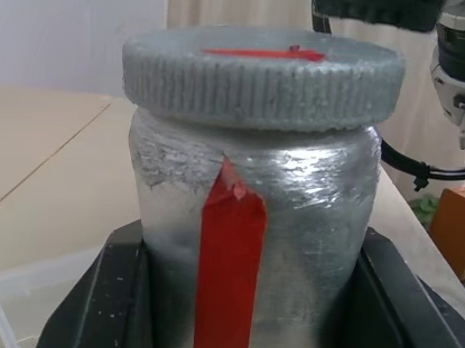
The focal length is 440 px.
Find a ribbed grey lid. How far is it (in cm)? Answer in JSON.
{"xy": [263, 73], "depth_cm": 5.7}
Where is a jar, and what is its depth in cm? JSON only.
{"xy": [252, 304], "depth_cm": 6.6}
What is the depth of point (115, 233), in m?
0.082
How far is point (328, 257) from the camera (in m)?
0.069
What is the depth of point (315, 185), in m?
0.063
